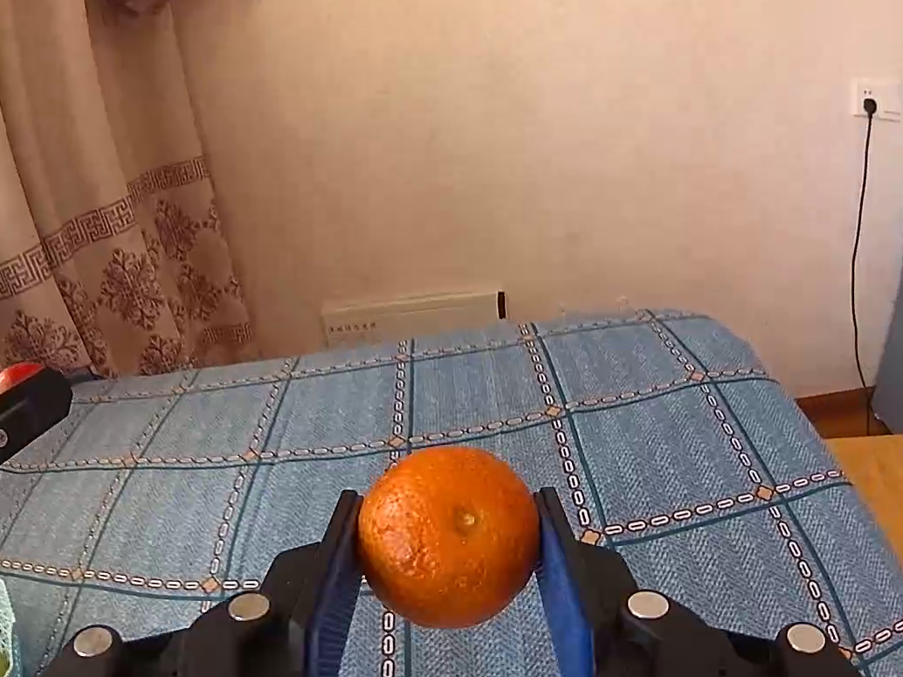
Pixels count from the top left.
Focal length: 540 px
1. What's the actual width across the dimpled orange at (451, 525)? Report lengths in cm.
Maybe 3.5 cm.
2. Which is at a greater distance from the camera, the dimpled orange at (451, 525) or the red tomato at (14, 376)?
The red tomato, by depth.
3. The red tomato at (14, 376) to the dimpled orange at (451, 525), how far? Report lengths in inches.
Around 6.3 in, point to point.
